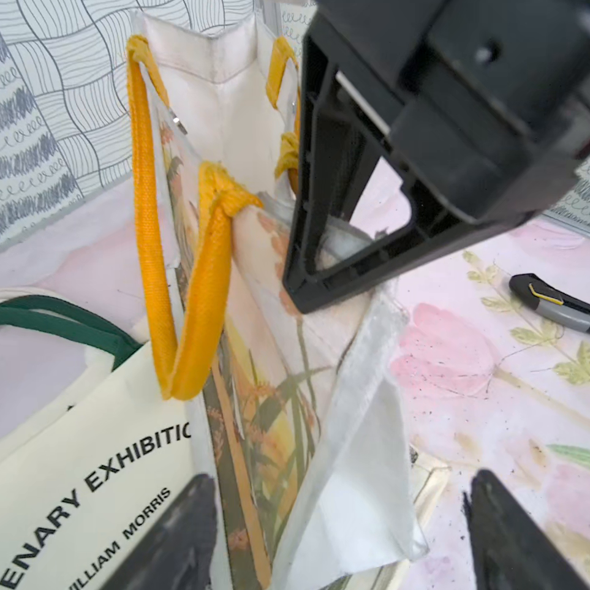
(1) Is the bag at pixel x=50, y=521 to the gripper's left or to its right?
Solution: Left
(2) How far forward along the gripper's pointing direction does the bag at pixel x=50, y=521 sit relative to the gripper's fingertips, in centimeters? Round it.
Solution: 12 cm
